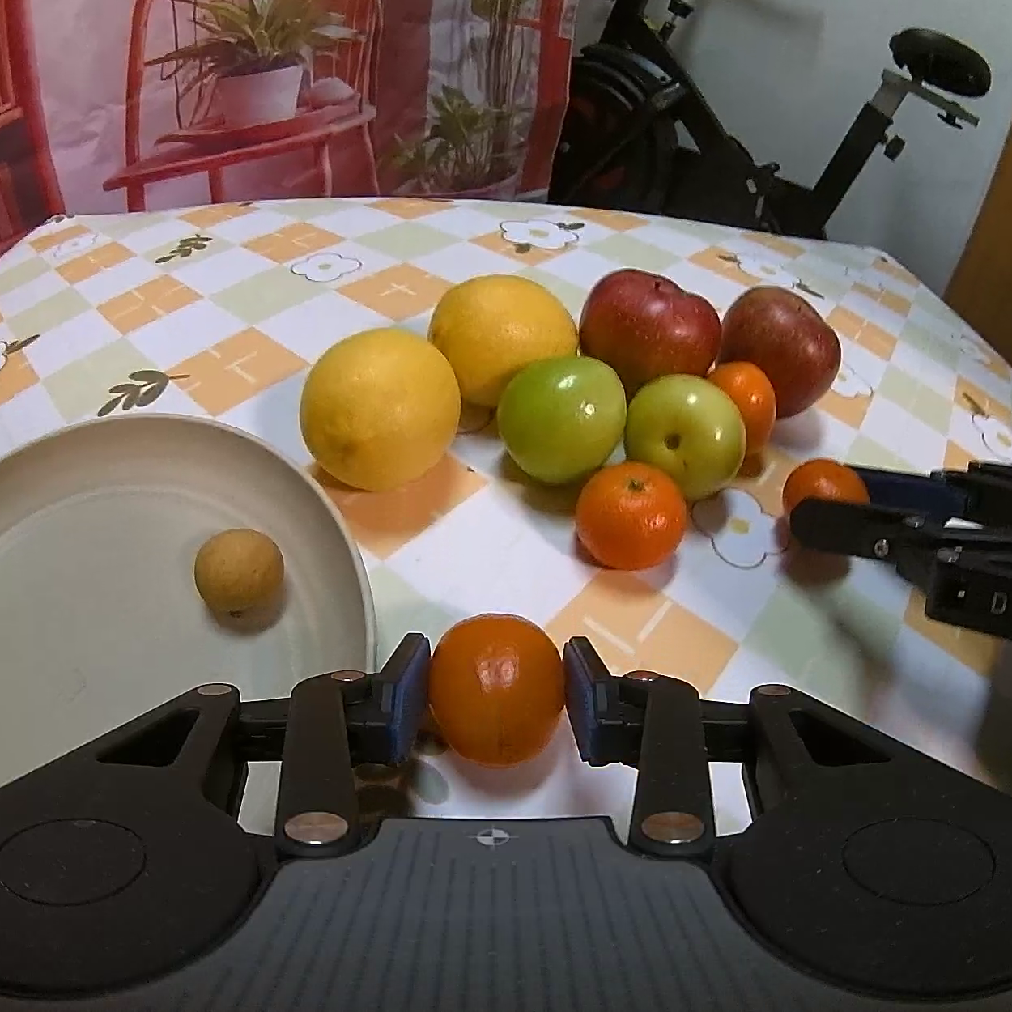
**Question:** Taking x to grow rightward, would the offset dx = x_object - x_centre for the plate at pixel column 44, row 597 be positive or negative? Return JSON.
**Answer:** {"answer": "negative"}

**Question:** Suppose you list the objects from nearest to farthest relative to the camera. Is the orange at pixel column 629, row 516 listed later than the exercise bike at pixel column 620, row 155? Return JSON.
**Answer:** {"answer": "no"}

